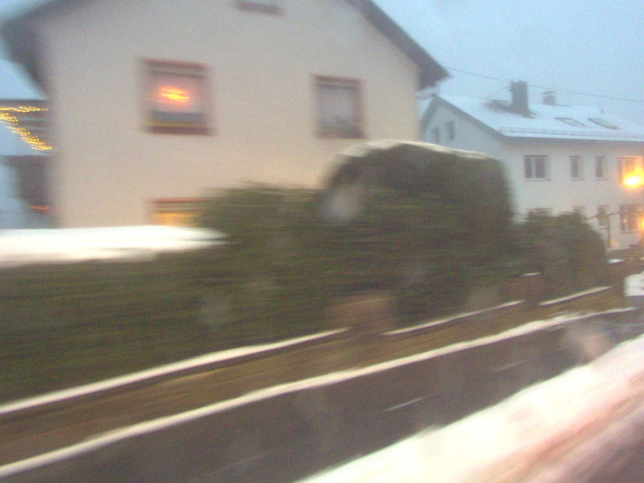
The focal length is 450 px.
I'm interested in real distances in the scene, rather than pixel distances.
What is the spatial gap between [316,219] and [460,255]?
7.09 ft

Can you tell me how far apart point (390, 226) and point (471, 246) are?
1.29 metres

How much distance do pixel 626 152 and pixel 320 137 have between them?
77.9ft

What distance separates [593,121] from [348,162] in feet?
90.2

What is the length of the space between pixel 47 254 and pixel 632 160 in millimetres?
32236

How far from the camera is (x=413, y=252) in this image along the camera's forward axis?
199 inches

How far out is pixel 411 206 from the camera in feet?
17.1

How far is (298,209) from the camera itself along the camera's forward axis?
14.6 ft

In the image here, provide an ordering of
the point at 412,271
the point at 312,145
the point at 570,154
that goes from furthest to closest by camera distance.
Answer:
the point at 570,154 → the point at 312,145 → the point at 412,271

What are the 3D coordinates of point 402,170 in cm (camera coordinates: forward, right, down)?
(539, 98, -83)

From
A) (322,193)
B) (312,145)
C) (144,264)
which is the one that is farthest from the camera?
(312,145)

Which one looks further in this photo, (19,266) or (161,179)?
(161,179)

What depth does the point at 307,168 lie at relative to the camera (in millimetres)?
10314

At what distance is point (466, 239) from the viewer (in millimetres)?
5720

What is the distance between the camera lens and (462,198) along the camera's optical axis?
564 centimetres

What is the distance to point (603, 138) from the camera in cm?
2409

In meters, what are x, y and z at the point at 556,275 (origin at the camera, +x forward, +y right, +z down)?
(7.04, 3.83, 0.54)

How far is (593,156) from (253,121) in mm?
27846

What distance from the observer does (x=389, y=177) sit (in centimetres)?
540

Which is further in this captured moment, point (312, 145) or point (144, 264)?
point (312, 145)

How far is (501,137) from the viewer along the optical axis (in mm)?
22670

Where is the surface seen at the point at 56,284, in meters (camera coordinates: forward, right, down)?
(3.18, -1.77, 0.28)

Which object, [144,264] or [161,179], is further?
[161,179]
